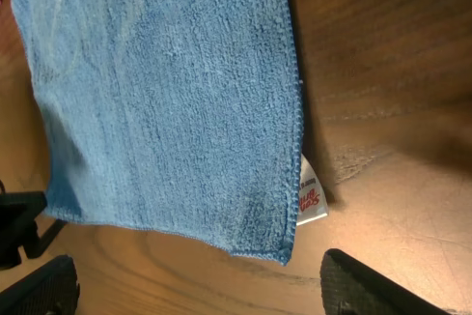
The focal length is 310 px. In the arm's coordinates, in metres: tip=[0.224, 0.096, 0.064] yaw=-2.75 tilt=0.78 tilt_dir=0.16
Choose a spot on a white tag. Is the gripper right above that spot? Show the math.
White tag: at (314, 205)
Spot straight below the gripper: (301, 207)
Error right in the image ≈ 0.004 m
Error up in the image ≈ 0.001 m
Image right, in the arm's axes = (cos(yaw), sin(yaw)) = (cos(-2.75), sin(-2.75)) = (-0.924, -0.382)
Image up, in the arm's axes = (-sin(yaw), cos(yaw)) = (0.382, -0.924)
Move = error right × image right + error up × image up = 0.004 × (-0.924, -0.382) + 0.001 × (0.382, -0.924) = (-0.003, -0.002) m
Target = tip + move = (0.224, 0.096) + (-0.003, -0.002) = (0.221, 0.094) m
Length of the move = √((-0.003)² + (-0.002)²) = 0.004 m
Lined up (within 0.02 m)? 0.004 < 0.02, so yes
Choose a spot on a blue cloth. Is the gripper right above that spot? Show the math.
Blue cloth: at (163, 65)
Spot straight below the gripper: (301, 207)
Error right in the image ≈ -0.099 m
Error up in the image ≈ 0.065 m
Image right, in the arm's axes = (cos(yaw), sin(yaw)) = (cos(-2.75), sin(-2.75)) = (-0.924, -0.382)
Image up, in the arm's axes = (-sin(yaw), cos(yaw)) = (0.382, -0.924)
Move = error right × image right + error up × image up = -0.099 × (-0.924, -0.382) + 0.065 × (0.382, -0.924) = (0.116, -0.022) m
Target = tip + move = (0.224, 0.096) + (0.116, -0.022) = (0.340, 0.074) m
Length of the move = √(0.116² + (-0.022)²) = 0.118 m
Lined up (within 0.02 m)? 0.118 ≥ 0.02, so no
